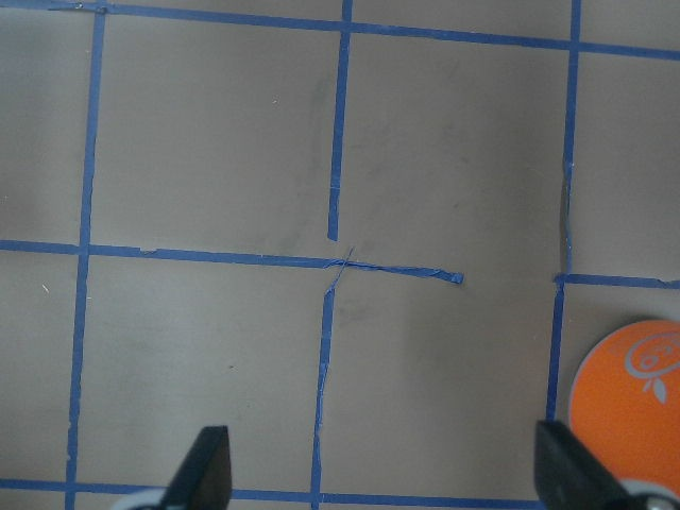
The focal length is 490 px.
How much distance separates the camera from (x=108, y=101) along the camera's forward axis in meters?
0.483

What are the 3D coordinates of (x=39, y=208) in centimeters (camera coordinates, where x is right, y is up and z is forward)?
(-29.5, 4.7, 48.1)

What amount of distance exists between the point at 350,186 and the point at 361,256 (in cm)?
7.1

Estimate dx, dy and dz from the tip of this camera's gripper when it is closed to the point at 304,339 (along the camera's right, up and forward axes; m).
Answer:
(-0.049, -0.025, 0.334)

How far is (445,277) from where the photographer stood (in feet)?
1.641

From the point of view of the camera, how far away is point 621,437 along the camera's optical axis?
1.381 ft

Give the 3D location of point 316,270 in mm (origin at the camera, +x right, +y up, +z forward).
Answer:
(-25, -14, 494)

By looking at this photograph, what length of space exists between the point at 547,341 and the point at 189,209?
386mm

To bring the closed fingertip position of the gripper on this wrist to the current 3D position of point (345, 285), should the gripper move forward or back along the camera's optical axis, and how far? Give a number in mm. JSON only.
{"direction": "forward", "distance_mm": 335}

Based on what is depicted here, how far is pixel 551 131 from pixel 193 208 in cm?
37.0

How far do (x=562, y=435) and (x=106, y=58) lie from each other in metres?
0.515

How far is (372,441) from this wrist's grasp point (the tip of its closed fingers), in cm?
36.3

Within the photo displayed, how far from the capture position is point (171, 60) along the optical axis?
1.591 ft

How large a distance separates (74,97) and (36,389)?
0.290m

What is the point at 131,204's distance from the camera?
1.592 ft

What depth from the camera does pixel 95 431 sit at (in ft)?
1.596

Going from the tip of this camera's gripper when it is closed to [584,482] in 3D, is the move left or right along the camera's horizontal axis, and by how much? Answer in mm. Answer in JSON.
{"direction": "right", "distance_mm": 45}

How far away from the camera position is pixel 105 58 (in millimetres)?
482

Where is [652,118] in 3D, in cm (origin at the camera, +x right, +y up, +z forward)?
(32.2, 14.3, 50.7)

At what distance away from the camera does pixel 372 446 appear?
49.9 centimetres

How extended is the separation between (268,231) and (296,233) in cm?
2.9

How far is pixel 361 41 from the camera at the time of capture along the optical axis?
0.492 meters
